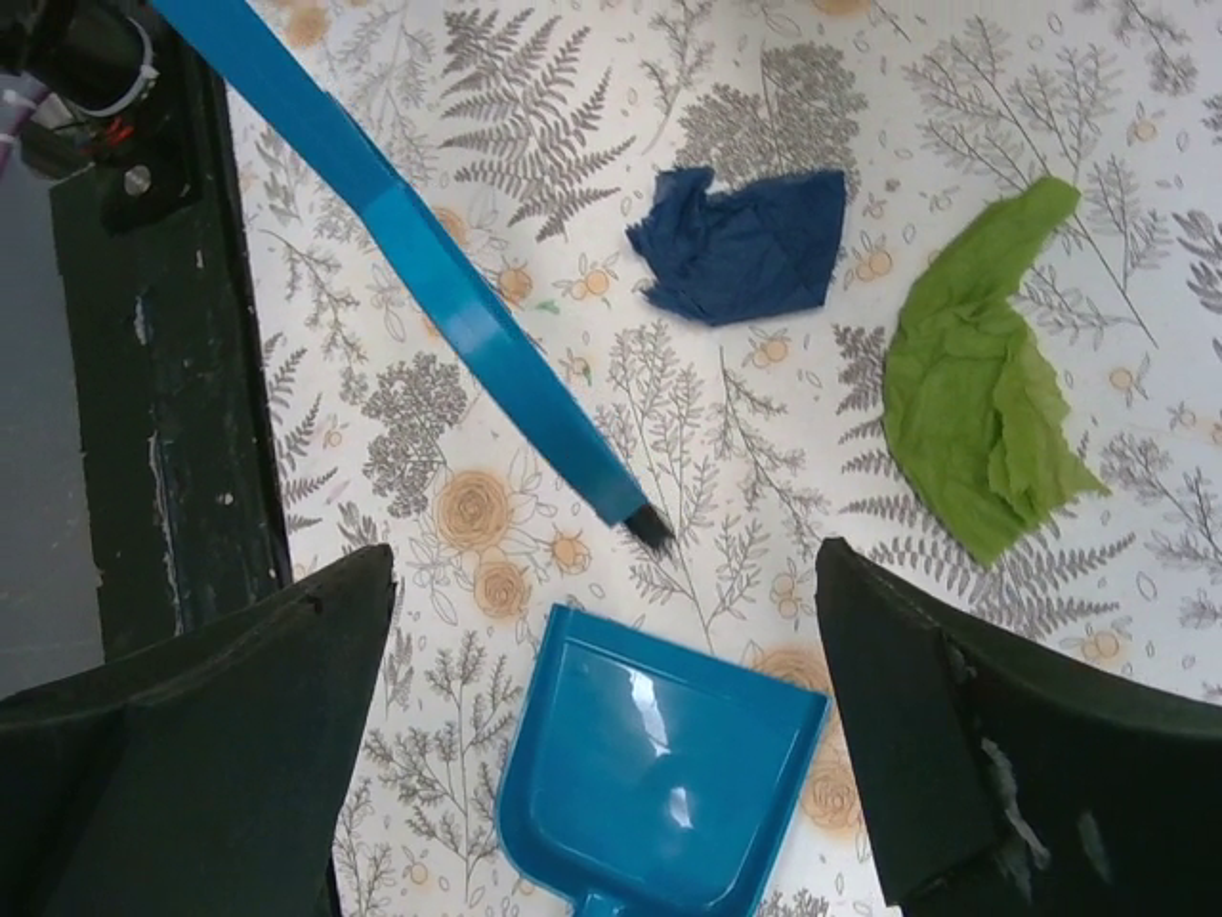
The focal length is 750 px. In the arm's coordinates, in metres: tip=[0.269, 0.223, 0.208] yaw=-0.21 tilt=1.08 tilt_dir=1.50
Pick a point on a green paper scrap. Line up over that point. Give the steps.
Green paper scrap: at (974, 415)
Spot straight below the gripper: (722, 587)
Gap right in the picture ≈ 0.107 m
Gap up in the picture ≈ 0.069 m
Picture right, in the arm's axes = (cos(yaw), sin(yaw)) = (cos(-0.21), sin(-0.21)) = (0.978, -0.208)
Picture up, in the arm's axes = (-sin(yaw), cos(yaw)) = (0.208, 0.978)
Move = gap right × picture right + gap up × picture up = 0.107 × (0.978, -0.208) + 0.069 × (0.208, 0.978) = (0.119, 0.045) m
Goal = tip + move = (0.269, 0.223) + (0.119, 0.045) = (0.388, 0.268) m
Distance to move = √(0.119² + 0.045²) = 0.127 m
Lined up already (within 0.02 m)? 0.127 ≥ 0.02, so no
